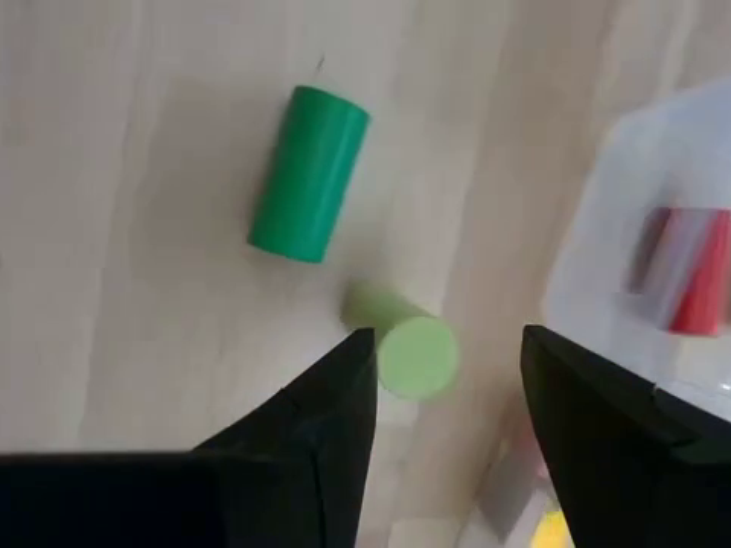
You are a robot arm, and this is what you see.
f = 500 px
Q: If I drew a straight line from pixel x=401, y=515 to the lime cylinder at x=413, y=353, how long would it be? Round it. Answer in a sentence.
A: That's roughly 0.12 meters.
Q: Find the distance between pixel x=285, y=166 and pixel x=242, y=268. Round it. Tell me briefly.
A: Somewhere around 0.05 meters.
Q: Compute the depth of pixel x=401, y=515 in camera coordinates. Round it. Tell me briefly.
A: 0.25 meters, roughly.
